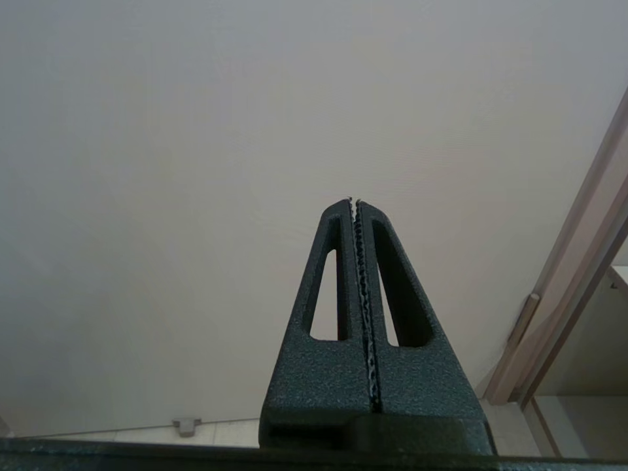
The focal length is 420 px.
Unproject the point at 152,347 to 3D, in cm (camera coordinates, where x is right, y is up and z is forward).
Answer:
(-26.6, -18.5, 69.0)

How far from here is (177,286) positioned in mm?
612

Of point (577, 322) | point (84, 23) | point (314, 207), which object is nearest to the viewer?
point (84, 23)

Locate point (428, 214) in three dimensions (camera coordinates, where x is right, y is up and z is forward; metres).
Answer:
(0.154, 0.028, 0.574)

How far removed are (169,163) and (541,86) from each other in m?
0.43

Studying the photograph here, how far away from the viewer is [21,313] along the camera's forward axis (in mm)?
618

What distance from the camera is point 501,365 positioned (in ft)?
2.71

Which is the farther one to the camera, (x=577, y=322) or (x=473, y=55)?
(x=577, y=322)

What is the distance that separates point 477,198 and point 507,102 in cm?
13.2

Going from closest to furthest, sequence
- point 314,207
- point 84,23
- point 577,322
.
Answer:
point 84,23, point 314,207, point 577,322

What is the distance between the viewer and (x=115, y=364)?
2.328 ft

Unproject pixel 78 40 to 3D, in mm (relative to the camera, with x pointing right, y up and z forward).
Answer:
(-227, 188, 404)

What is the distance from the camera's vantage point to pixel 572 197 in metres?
0.58

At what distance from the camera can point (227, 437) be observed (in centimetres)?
83.7

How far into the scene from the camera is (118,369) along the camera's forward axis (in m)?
0.72

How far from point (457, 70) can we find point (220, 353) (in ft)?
1.82

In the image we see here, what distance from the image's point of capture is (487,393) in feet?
2.93

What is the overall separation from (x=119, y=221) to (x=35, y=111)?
6.05 inches

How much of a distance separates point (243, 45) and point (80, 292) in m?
0.42

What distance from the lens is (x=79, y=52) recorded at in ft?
1.35

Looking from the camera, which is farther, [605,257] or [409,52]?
[605,257]

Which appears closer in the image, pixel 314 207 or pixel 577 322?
pixel 314 207

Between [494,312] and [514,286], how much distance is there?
6.3 cm
